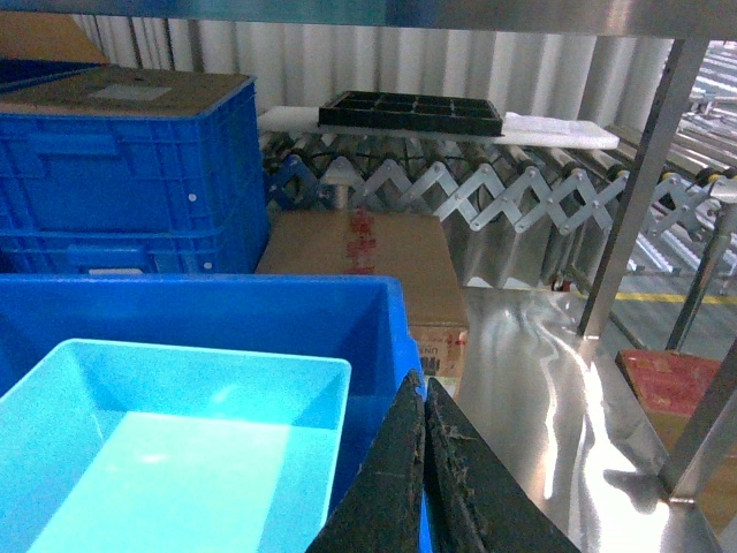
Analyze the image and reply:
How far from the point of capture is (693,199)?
1.09 m

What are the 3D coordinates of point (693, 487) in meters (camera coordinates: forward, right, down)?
(0.666, 0.474, 0.300)

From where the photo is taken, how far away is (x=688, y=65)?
0.72 metres

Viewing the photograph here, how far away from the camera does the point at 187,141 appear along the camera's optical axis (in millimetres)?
592

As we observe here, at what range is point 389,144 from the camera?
1164mm

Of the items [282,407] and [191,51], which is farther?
[191,51]

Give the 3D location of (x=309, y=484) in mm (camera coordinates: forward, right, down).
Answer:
(475, -68, 208)

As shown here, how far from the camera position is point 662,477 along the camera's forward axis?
0.70 metres

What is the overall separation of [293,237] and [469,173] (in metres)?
0.47

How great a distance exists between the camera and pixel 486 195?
1138mm

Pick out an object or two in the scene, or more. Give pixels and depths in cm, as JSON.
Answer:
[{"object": "black compartment tray", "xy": [411, 112], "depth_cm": 122.1}, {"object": "taped cardboard carton", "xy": [369, 258], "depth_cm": 91.3}, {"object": "shiny metal floor", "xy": [541, 357], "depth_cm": 94.8}, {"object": "expandable roller conveyor", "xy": [461, 186], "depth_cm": 110.4}]

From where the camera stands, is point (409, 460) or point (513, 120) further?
point (513, 120)

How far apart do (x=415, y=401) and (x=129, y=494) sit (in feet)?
1.62

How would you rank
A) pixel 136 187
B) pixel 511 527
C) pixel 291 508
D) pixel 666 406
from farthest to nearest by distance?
1. pixel 666 406
2. pixel 136 187
3. pixel 291 508
4. pixel 511 527

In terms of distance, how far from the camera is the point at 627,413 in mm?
832

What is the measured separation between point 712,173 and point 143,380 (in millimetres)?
1273

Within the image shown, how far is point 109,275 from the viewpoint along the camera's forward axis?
1.661ft

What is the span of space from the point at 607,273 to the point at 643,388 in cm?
26.8
